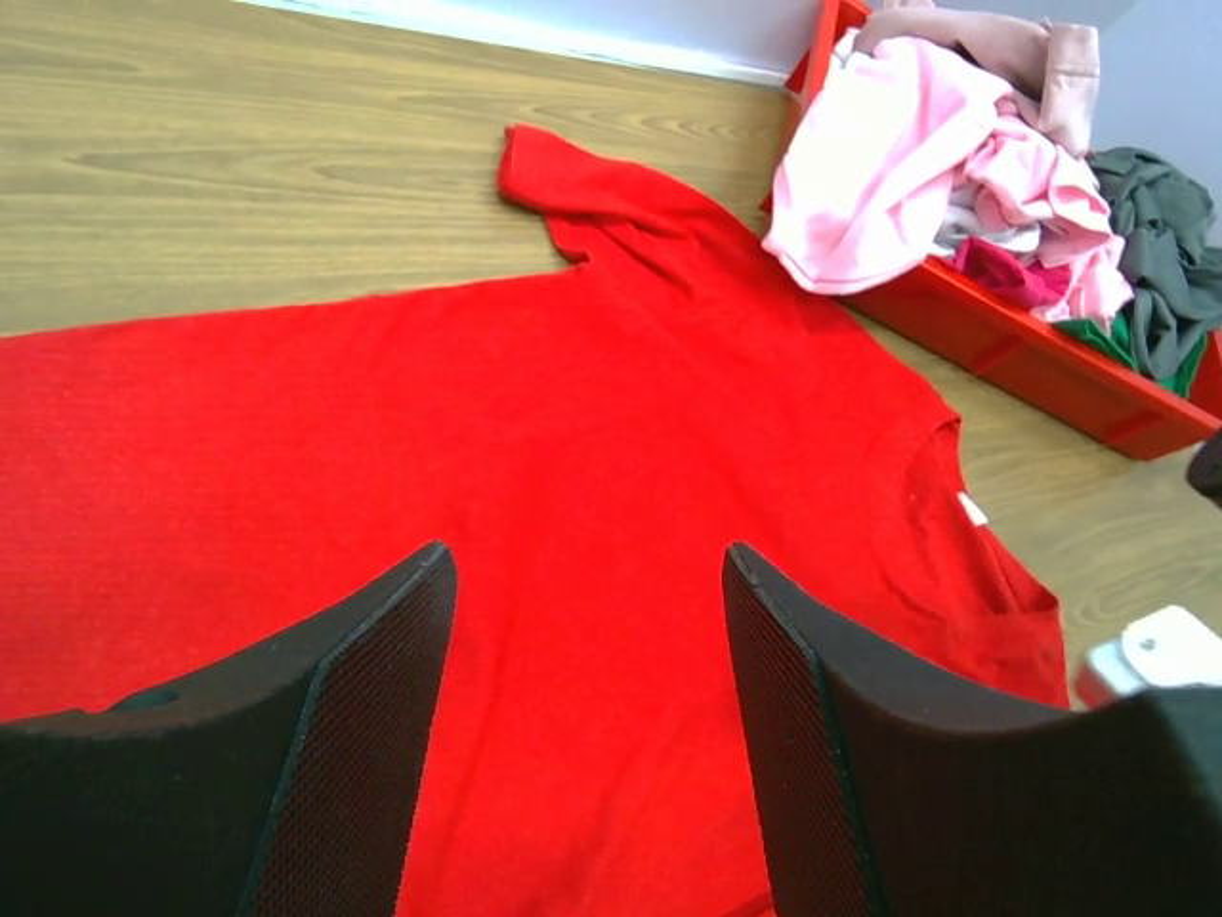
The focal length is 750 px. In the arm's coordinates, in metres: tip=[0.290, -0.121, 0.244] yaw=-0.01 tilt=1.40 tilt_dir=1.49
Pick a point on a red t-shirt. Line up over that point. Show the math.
Red t-shirt: at (600, 421)
Where the gripper would land: (412, 737)
Error right in the image ≈ 0.085 m
Error up in the image ≈ 0.184 m
Image right, in the arm's axes = (cos(yaw), sin(yaw)) = (cos(-0.01), sin(-0.01)) = (1.000, -0.010)
Image up, in the arm's axes = (-sin(yaw), cos(yaw)) = (0.010, 1.000)
Move = error right × image right + error up × image up = 0.085 × (1.000, -0.010) + 0.184 × (0.010, 1.000) = (0.087, 0.183) m
New position = tip + move = (0.290, -0.121) + (0.087, 0.183) = (0.377, 0.062) m
Distance to move = √(0.087² + 0.183²) = 0.203 m
Lined up already (within 0.02 m)? 0.203 ≥ 0.02, so no
